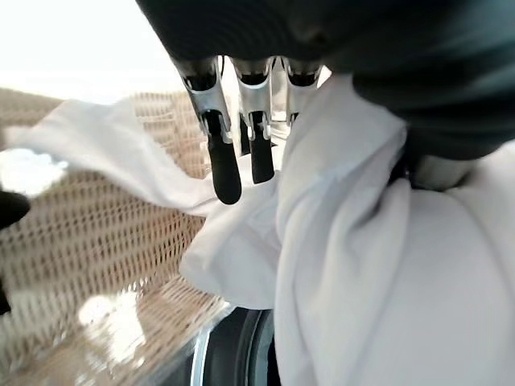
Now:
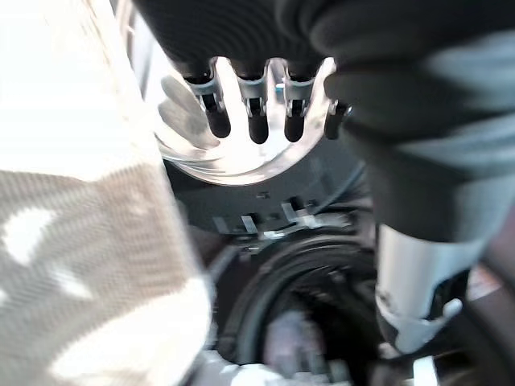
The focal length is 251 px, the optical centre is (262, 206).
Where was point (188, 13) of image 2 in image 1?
on the gripper
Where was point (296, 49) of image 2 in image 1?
on the gripper
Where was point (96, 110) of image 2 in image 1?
hidden
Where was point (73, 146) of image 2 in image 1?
[150, 80]
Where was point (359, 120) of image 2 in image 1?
on the gripper
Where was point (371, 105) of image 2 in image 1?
on the gripper
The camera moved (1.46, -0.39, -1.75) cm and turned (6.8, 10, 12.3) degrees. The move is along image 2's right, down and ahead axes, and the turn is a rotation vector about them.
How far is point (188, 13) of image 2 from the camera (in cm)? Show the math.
In image 1: it moves with the camera, so can't triangulate
Depth by eye ≈ 6.4 cm
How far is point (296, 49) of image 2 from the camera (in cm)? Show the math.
In image 1: it moves with the camera, so can't triangulate
Depth by eye ≈ 7.1 cm
